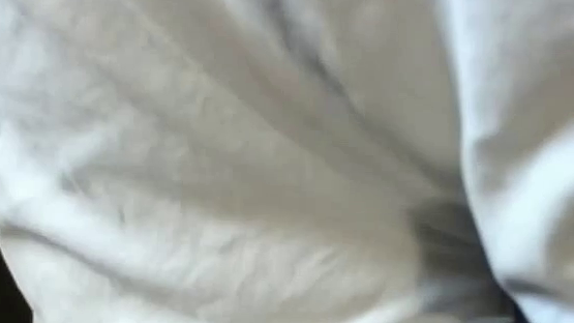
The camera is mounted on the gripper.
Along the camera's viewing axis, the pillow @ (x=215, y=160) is 0.179 meters out.
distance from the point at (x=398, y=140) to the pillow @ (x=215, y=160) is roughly 0.049 meters
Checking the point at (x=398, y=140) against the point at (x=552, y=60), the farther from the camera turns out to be the point at (x=398, y=140).
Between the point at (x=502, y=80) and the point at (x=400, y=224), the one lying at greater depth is the point at (x=400, y=224).
